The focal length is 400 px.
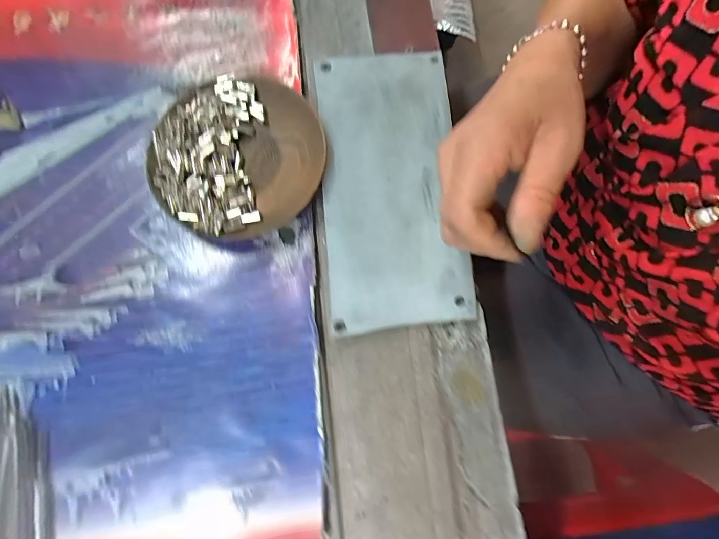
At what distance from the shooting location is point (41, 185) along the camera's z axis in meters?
0.27

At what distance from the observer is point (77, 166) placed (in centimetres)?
27.8

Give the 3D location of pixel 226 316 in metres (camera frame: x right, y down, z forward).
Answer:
(-0.086, 0.030, 0.257)

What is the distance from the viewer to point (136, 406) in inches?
9.56

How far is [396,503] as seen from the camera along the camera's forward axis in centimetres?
23.3

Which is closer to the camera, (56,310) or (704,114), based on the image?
(704,114)

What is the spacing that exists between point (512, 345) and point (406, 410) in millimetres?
174

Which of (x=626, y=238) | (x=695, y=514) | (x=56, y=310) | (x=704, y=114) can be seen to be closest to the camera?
(x=704, y=114)

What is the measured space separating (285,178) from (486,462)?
0.22m

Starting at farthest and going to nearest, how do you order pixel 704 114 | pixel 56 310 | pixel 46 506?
pixel 56 310 > pixel 46 506 > pixel 704 114

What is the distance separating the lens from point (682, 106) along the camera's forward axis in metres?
0.21

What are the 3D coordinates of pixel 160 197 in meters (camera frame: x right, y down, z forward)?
(-0.131, -0.048, 0.260)

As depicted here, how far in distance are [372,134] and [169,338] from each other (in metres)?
0.19

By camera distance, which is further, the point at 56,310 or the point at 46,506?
the point at 56,310

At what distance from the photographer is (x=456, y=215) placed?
0.20 metres

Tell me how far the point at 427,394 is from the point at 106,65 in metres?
0.33

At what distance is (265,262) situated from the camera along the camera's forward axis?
265 millimetres

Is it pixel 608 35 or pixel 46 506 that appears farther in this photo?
pixel 608 35

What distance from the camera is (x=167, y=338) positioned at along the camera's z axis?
9.92 inches

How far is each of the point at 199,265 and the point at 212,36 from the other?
179mm

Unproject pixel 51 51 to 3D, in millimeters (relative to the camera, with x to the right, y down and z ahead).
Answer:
(-233, -165, 299)

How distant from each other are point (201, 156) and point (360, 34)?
0.16 meters

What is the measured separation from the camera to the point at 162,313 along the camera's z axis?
256 millimetres
